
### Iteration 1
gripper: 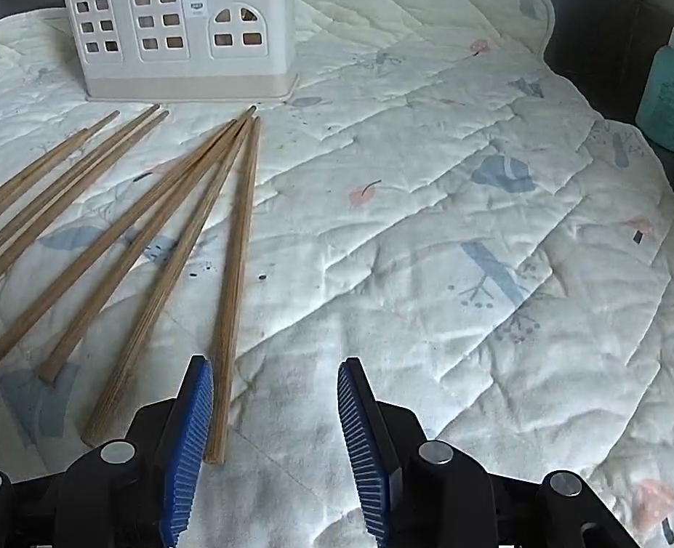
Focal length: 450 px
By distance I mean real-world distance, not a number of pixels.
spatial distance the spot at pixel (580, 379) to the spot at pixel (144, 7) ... 36.1 centimeters

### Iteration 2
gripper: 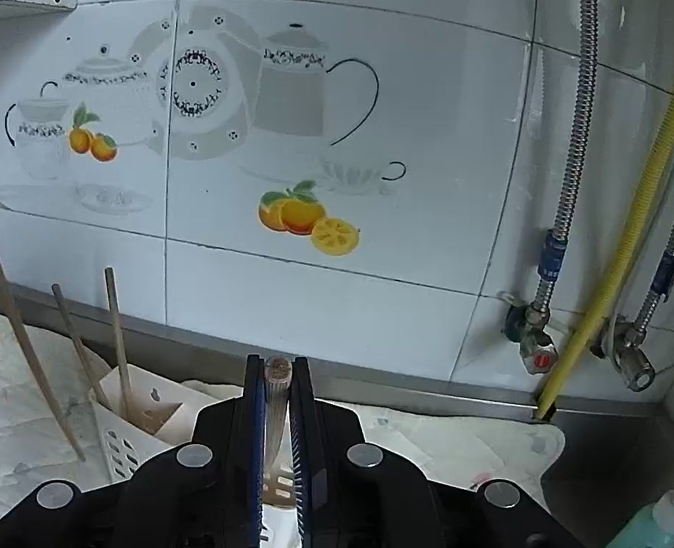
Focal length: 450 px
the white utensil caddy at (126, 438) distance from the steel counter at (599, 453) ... 54.9 centimeters
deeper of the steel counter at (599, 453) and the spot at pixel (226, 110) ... The steel counter at (599, 453)
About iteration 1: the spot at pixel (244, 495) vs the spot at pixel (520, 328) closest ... The spot at pixel (244, 495)
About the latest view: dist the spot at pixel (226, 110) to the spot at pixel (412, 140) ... 17.4 centimeters
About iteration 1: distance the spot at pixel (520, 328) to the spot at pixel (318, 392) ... 9.3 centimeters
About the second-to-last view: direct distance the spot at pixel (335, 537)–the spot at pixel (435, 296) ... 11.0 centimeters
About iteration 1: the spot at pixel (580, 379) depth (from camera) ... 16.6 centimeters
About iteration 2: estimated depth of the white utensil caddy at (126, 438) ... 31.9 centimeters
